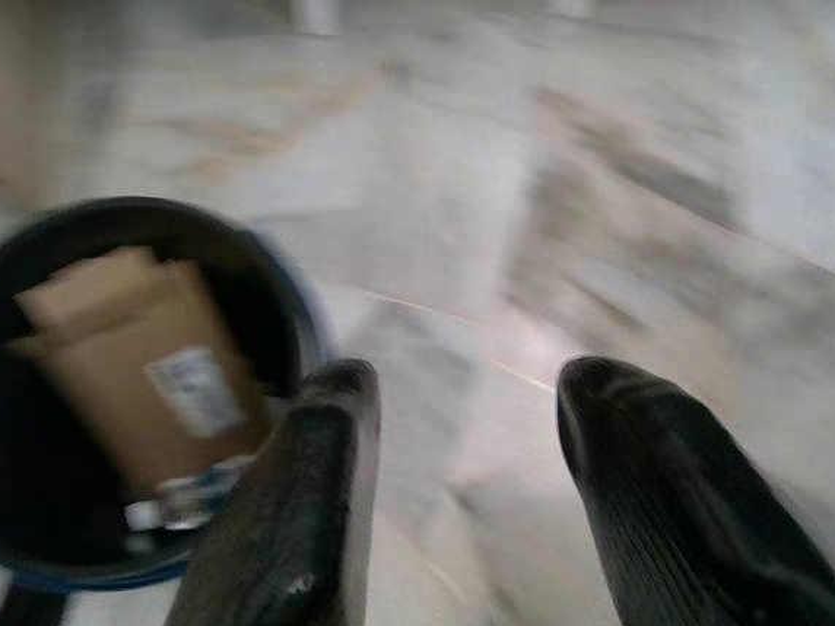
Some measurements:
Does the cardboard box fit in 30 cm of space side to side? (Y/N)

Y

